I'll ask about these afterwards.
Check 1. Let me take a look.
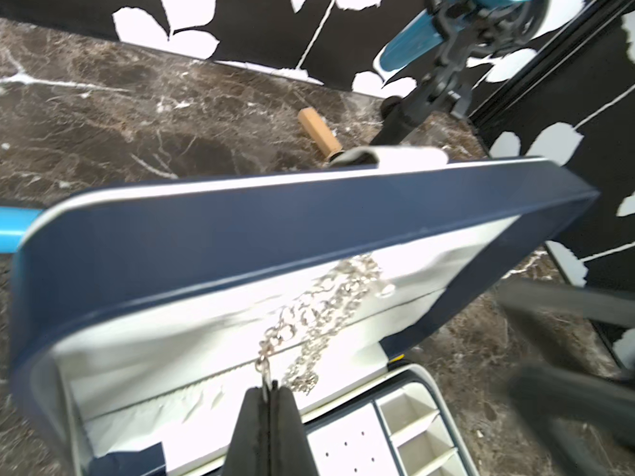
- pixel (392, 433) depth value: 234 millimetres.
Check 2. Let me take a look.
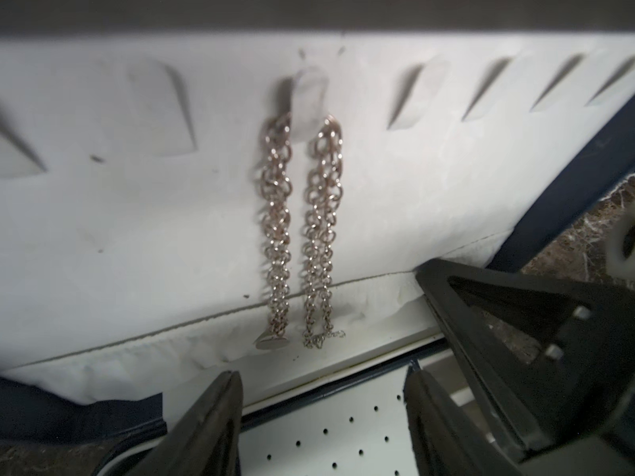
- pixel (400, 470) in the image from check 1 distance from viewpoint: 223 millimetres.
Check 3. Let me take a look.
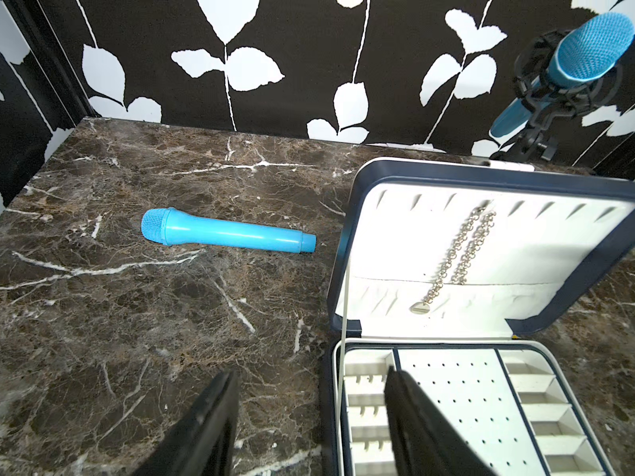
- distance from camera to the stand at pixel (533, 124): 290 millimetres.
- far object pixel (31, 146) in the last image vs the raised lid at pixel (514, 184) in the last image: Pixel (31, 146) in the last image.
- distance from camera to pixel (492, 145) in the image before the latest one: 81 millimetres.
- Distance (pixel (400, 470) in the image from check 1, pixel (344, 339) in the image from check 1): 86 millimetres.
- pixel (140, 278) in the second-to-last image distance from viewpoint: 81 millimetres.
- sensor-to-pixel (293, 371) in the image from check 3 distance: 303 millimetres.
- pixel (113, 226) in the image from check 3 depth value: 375 millimetres.
